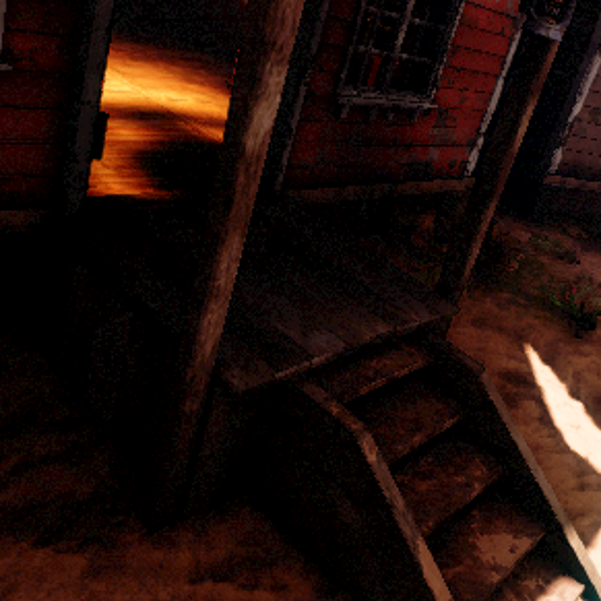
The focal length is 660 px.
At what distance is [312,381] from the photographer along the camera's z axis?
12.2ft

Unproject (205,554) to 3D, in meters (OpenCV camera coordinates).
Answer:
(-0.43, 1.25, 3.60)

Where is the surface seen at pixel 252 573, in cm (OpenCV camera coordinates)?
(-19, 133, 354)

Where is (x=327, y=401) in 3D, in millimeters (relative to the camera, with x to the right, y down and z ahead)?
(167, 497, 3456)

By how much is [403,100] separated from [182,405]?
399 cm

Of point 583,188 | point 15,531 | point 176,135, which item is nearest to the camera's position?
point 15,531

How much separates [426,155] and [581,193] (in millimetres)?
3796

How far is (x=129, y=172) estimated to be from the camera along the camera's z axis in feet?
16.9

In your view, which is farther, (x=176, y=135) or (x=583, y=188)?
(x=583, y=188)

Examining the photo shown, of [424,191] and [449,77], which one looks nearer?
[449,77]

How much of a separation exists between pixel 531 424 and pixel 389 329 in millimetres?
1691

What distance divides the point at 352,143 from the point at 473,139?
215 centimetres

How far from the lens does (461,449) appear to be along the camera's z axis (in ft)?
13.4

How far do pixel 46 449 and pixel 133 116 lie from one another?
3439mm

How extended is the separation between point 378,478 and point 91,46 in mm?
2840

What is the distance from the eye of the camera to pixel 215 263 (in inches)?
114

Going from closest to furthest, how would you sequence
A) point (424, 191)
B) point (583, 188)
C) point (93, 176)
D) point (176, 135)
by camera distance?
point (93, 176) < point (176, 135) < point (424, 191) < point (583, 188)

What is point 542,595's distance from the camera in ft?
12.0

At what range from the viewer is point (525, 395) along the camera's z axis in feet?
16.9

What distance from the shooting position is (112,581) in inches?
134

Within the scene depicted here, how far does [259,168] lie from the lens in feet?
9.03

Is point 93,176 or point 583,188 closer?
point 93,176

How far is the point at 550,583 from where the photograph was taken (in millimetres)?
3737
